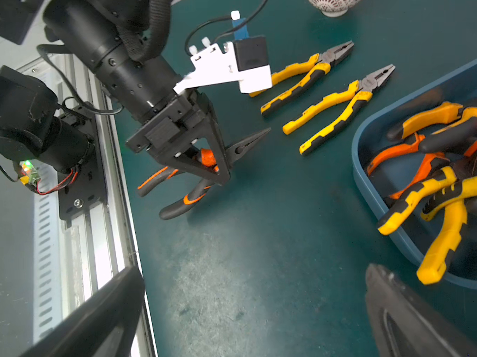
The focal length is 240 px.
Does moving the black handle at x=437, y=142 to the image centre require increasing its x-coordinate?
no
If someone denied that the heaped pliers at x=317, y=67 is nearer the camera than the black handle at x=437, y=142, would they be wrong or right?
right
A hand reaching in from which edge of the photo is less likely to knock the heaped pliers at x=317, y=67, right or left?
left
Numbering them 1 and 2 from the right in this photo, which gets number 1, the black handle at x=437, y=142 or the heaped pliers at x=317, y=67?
the black handle
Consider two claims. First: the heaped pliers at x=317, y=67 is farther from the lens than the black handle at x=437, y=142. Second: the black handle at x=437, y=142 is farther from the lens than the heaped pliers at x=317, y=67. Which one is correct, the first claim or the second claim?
the first claim
